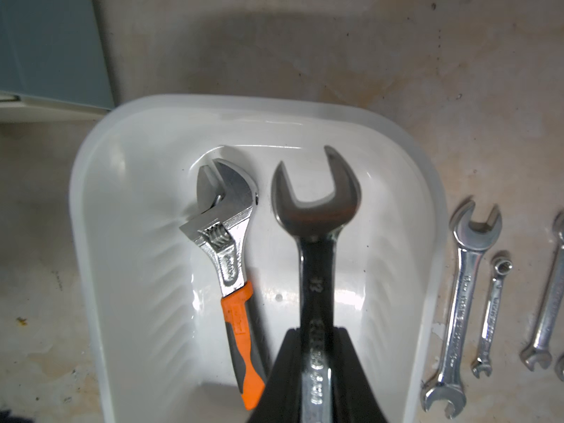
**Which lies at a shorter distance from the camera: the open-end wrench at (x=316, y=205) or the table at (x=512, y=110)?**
the open-end wrench

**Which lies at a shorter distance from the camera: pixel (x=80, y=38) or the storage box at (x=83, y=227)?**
the storage box at (x=83, y=227)

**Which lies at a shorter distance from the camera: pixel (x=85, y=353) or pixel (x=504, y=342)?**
pixel (x=504, y=342)

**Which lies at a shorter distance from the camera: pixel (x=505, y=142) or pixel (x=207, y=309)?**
pixel (x=505, y=142)

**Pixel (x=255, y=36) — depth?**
146 mm

